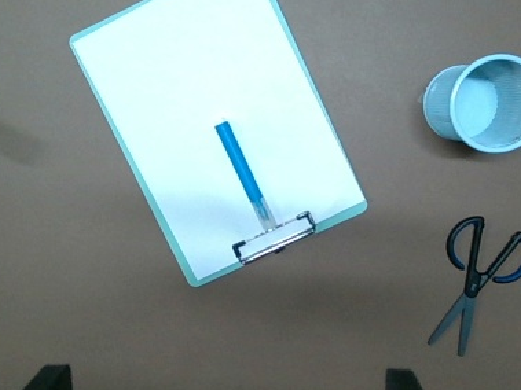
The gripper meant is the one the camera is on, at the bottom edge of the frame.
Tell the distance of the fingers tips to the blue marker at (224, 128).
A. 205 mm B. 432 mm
B
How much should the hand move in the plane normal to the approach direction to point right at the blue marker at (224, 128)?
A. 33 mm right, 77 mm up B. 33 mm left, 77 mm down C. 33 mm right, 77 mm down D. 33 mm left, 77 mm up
D
